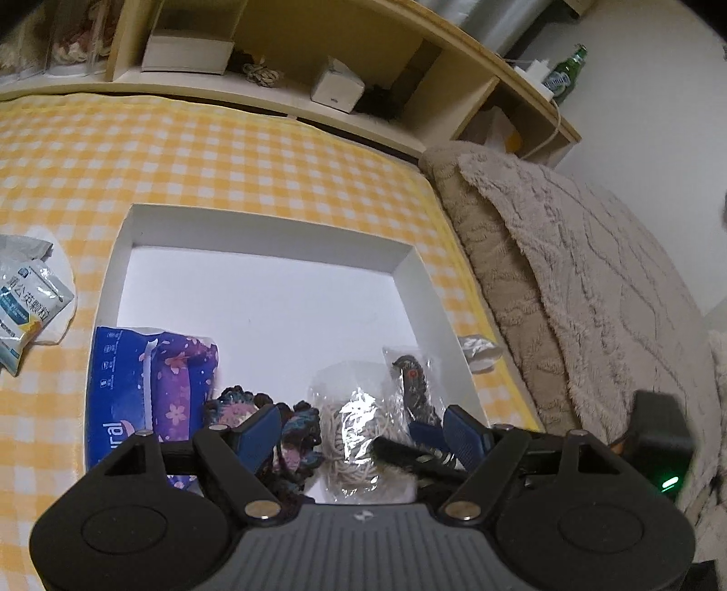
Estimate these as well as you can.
How far from the camera would you say the shallow white box located at (268, 236) is?
~12.8in.
From the camera, how far is the surface at (563, 386)?
~16.3in.
Roughly how far is the shallow white box located at (268, 236) from the surface at (155, 324) in the actual scene?
~5.6in.
the depth at the beige blanket located at (568, 272)?
~16.8in.
in the picture how much farther away the surface at (440, 344) is than the surface at (160, 223)
~3.4in.
Determine whether the surface at (155, 324) or the crumpled silver wrapper located at (477, 348) is closer to the camera.
The surface at (155, 324).
